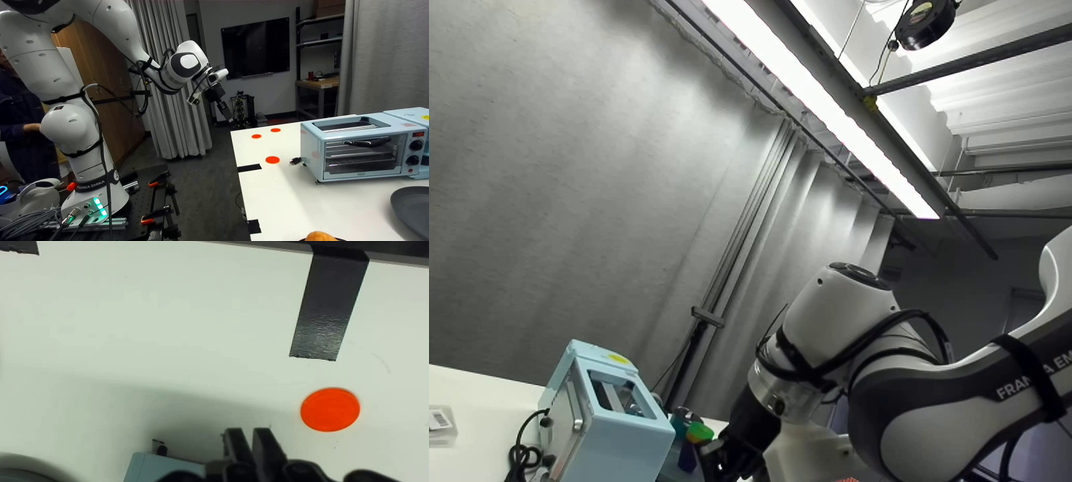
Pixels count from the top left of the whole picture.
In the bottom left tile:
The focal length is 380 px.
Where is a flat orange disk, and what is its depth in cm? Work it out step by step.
Position in the image: (329, 410)
Edges: (300, 410), (359, 410)
Span in pixels = 359 - 300 = 59 px
True span ≈ 6.8 cm
Distance from the camera = focal length · true span / span in pixels = 380 · 6.8 / 59 = 43.8 cm
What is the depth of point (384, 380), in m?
0.425
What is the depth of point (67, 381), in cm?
50.2
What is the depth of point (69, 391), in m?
0.514
